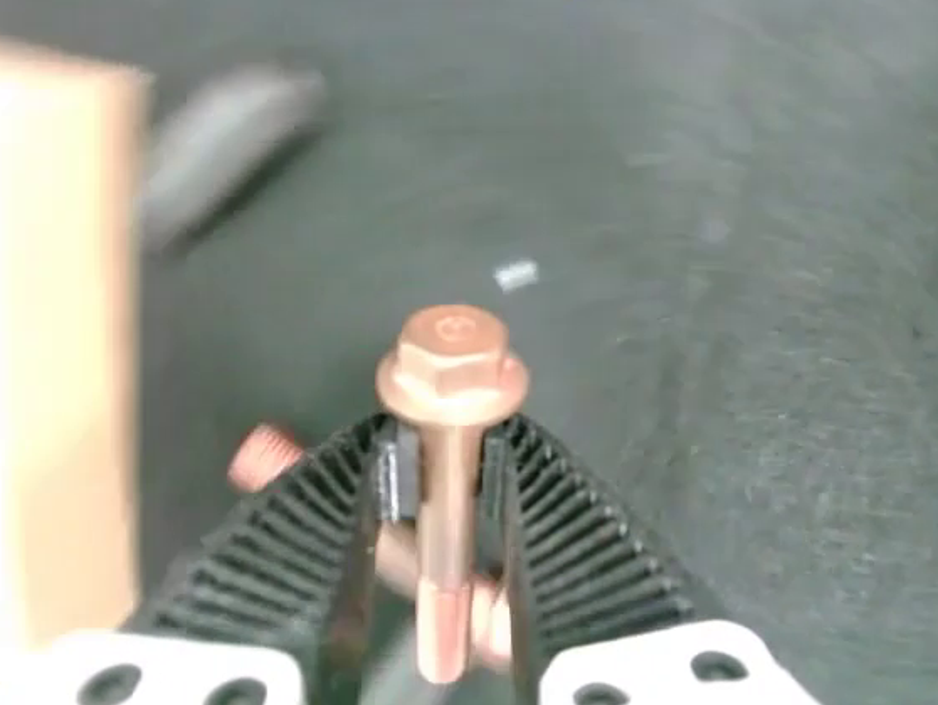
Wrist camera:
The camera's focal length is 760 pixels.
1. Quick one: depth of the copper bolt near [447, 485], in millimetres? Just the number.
126
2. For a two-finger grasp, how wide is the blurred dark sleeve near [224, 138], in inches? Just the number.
0.9
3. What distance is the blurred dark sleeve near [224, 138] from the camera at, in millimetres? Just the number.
153
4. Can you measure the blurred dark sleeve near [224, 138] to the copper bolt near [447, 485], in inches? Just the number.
3.3
